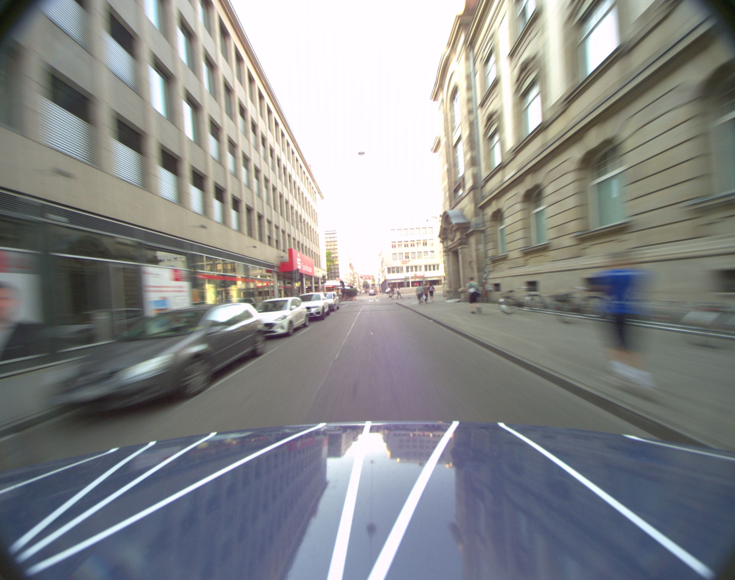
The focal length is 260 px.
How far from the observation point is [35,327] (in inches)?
231

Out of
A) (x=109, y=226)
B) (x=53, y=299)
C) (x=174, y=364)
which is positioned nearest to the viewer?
(x=174, y=364)

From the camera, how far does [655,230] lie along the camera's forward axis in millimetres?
6809

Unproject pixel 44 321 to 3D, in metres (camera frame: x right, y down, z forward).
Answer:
(-7.67, 0.67, 6.11)

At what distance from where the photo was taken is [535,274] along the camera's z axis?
11.5m

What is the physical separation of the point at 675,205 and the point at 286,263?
71.3 feet

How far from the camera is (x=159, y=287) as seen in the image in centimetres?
947

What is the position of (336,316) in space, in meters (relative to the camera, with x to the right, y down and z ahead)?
(-2.18, 1.58, 17.34)

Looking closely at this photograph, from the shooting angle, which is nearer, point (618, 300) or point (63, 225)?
point (618, 300)

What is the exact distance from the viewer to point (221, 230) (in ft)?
44.7

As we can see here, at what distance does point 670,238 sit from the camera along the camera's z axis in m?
6.49

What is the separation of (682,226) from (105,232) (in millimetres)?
15467

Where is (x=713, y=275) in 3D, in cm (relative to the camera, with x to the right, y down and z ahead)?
(737, -36, 552)

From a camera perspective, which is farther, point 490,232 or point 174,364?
point 490,232

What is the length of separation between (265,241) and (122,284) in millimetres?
9385

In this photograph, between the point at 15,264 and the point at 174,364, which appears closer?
the point at 174,364

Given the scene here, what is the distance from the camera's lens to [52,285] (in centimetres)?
630

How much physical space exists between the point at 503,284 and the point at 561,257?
4239 mm

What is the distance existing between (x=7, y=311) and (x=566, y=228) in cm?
1612

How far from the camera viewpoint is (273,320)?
30.5ft

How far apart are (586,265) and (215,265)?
1674 centimetres

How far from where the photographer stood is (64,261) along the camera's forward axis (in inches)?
258

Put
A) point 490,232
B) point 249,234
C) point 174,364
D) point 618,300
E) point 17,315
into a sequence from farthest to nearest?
point 249,234, point 490,232, point 17,315, point 174,364, point 618,300
